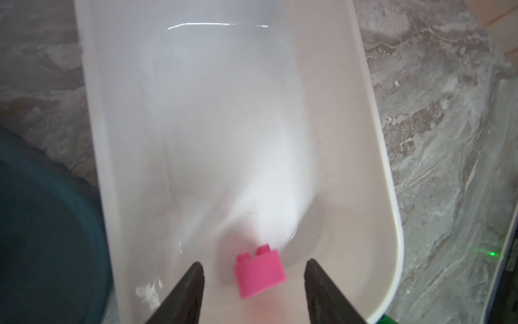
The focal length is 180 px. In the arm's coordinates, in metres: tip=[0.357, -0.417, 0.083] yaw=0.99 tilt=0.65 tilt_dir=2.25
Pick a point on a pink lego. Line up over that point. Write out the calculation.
Pink lego: pixel (259, 271)
Spot straight below the gripper: (235, 242)
Offset right in the picture ≈ 0.013 m
Offset up in the picture ≈ -0.012 m
Picture right, in the arm's axes = (cos(yaw), sin(yaw)) = (cos(0.99), sin(0.99)) = (0.549, 0.836)
Picture up, in the arm's axes = (-sin(yaw), cos(yaw)) = (-0.836, 0.549)
Move = offset right × picture right + offset up × picture up = 0.013 × (0.549, 0.836) + (-0.012) × (-0.836, 0.549) = (0.017, 0.004) m
New position = tip + move = (0.357, -0.417) + (0.017, 0.004) = (0.374, -0.413) m
Distance to move = √(0.017² + 0.004²) = 0.017 m
Lined up before moving (within 0.02 m)? 0.017 < 0.02, so yes
